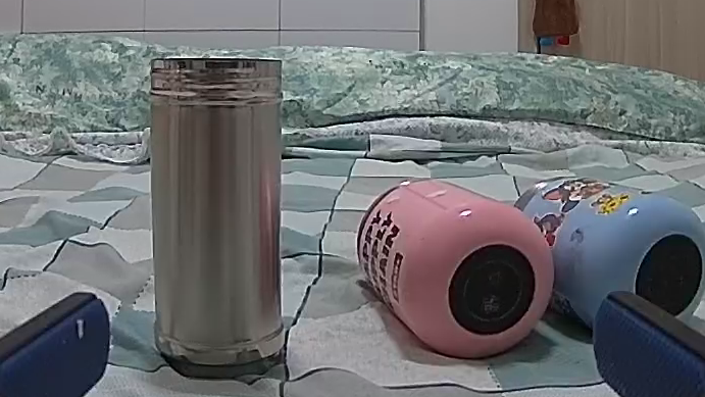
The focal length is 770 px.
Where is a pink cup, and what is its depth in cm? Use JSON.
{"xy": [456, 260], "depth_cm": 35.2}
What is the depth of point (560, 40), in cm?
228.6
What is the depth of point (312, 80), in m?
1.184
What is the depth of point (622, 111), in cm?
114.1
